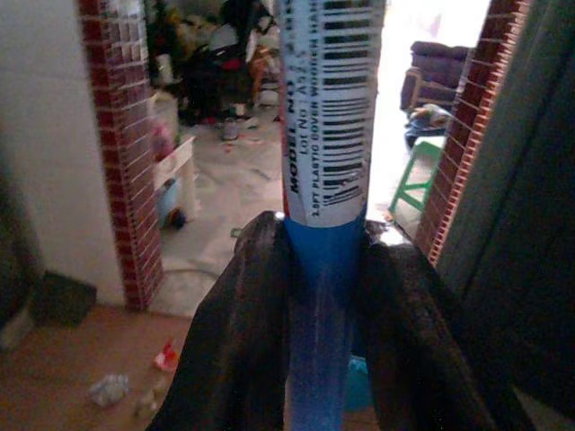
Prompt: Is the surface at (281,17) farther from the camera than the surface at (153,226), or is it the other way around?
Response: Of the surface at (281,17) and the surface at (153,226), the more distant from the viewpoint is the surface at (153,226).

Prompt: Is the broom located at (325,261) farther from the camera than the surface at (426,239), or is it the other way around?
Response: Of the broom located at (325,261) and the surface at (426,239), the more distant from the viewpoint is the surface at (426,239).

Prompt: Is the surface at (141,200) farther from the camera than the surface at (73,16), or is it the other way around?
Response: Of the surface at (141,200) and the surface at (73,16), the more distant from the viewpoint is the surface at (141,200).

Prompt: Is the surface at (223,289) farther from the camera than the surface at (461,289), or is it the other way around?
Response: Of the surface at (223,289) and the surface at (461,289), the more distant from the viewpoint is the surface at (461,289).

Prompt: If I drew a straight line from the broom located at (325,261) to the surface at (461,289), how long would it be?
Response: distance from the broom located at (325,261) to the surface at (461,289) is roughly 1091 mm

Prompt: Between the surface at (73,16) and the surface at (281,17), how far is it?
Response: The real-world distance between the surface at (281,17) and the surface at (73,16) is approximately 936 mm.

